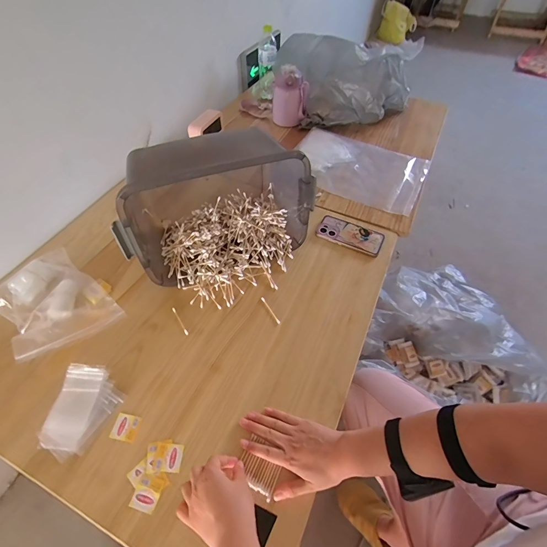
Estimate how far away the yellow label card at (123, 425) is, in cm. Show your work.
Endpoints: (129, 414), (120, 441)
Actual span ~ 4.8 cm
Apparent span = sqrt((129 - 120)**2 + (441 - 414)**2) = 28 px
Focal length ~ 310 px
Distance from the camera = focal length * actual span / apparent span = 310 * 4.8 / 28 = 53.1 cm
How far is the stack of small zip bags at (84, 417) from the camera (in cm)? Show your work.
Endpoints: (106, 369), (42, 448)
Actual span ~ 17.4 cm
Apparent span = sqrt((106 - 42)**2 + (448 - 369)**2) = 102 px
Distance from the camera = focal length * actual span / apparent span = 310 * 17.4 / 102 = 52.9 cm
